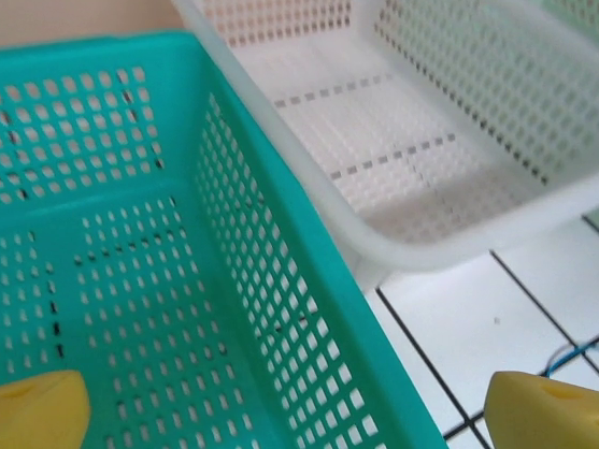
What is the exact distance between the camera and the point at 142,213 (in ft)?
1.00

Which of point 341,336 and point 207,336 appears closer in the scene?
point 341,336

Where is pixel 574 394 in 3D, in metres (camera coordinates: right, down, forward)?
(0.050, 0.031, 0.079)

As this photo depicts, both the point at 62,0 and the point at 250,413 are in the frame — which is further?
the point at 62,0

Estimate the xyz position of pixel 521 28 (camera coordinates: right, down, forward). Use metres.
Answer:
(0.180, -0.160, 0.356)

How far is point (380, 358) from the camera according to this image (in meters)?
0.16

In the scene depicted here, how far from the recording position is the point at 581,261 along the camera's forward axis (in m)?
0.33

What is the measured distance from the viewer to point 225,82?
245mm

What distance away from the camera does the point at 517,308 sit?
30.0cm

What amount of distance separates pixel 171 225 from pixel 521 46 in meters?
0.32

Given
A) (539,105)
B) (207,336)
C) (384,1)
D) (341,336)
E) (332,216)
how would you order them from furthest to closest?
(384,1)
(539,105)
(207,336)
(332,216)
(341,336)

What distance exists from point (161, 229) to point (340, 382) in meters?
0.18

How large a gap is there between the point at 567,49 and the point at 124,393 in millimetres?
388

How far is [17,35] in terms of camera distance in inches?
14.69

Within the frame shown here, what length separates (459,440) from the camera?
24.2 cm

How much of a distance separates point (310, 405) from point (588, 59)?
314 millimetres

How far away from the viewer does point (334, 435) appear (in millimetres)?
185

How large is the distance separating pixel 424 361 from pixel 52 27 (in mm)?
421

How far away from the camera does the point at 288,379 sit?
22.2 centimetres

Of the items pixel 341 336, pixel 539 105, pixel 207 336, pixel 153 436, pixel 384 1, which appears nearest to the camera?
pixel 341 336

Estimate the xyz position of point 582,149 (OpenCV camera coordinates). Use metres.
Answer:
(0.229, -0.060, 0.354)

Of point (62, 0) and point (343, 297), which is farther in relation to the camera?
point (62, 0)

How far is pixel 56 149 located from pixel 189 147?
89 millimetres
